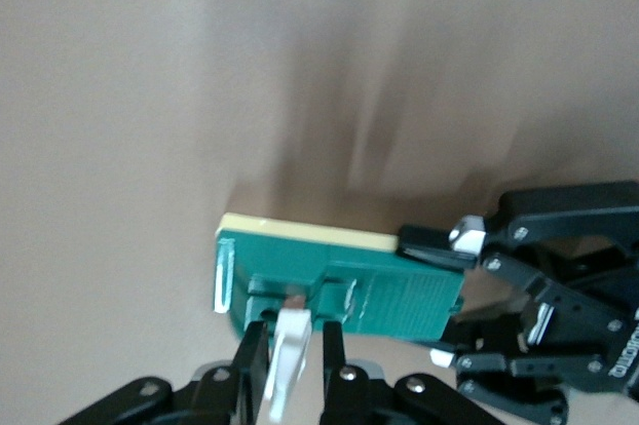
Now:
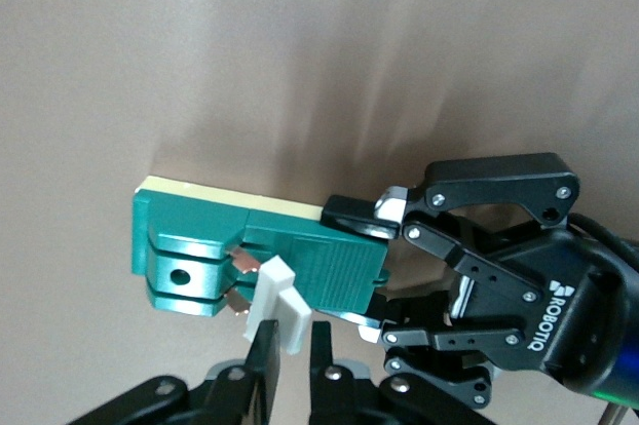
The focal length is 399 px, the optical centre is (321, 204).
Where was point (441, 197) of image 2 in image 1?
[523, 230]
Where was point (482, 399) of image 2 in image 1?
[558, 422]
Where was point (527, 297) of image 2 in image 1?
[612, 326]
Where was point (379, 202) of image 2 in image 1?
[455, 233]
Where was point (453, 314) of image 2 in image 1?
[530, 340]
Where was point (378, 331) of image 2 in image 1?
[451, 355]
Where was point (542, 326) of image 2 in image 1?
[626, 352]
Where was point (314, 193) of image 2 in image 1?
[386, 223]
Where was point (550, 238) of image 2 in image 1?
[635, 267]
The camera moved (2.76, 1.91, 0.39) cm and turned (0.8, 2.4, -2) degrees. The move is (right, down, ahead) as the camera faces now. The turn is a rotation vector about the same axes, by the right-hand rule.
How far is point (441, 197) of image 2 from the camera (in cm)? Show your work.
In image 1: (523, 230)
Lens distortion: small
Corrected for the turn = (523, 230) rotated by (-0.8, -2.4, 2) degrees = (502, 242)
Parallax in x = 502 − 441 = 61 px
Pixels from centre = 502 − 321 = 181 px
Depth = (focal length × move right − pixels from centre × move ahead) ÷ parallax = (399 × 2.76 − 181 × 0.39) ÷ 61 = (1101.24 − 70.59) ÷ 61 = 1030.65 ÷ 61 = 16.9 cm
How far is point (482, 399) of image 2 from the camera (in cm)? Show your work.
In image 1: (558, 422)
Lens distortion: small
Corrected for the turn = (558, 422) rotated by (-0.8, -2.4, 2) degrees = (530, 432)
Parallax in x = 530 − 482 = 48 px
Pixels from centre = 530 − 321 = 209 px
Depth = (focal length × move right − pixels from centre × move ahead) ÷ parallax = (399 × 2.76 − 209 × 0.39) ÷ 48 = (1101.24 − 81.51) ÷ 48 = 1019.73 ÷ 48 = 21.2 cm
